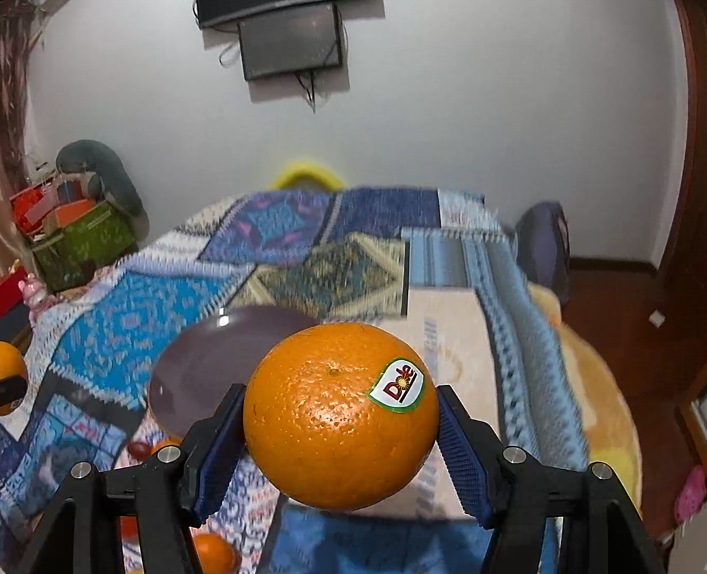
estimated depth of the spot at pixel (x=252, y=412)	9cm
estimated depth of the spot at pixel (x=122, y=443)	22cm
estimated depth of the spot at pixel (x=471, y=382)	28cm
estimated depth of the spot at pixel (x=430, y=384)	10cm
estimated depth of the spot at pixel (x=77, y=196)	110cm
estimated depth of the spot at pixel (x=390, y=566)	15cm
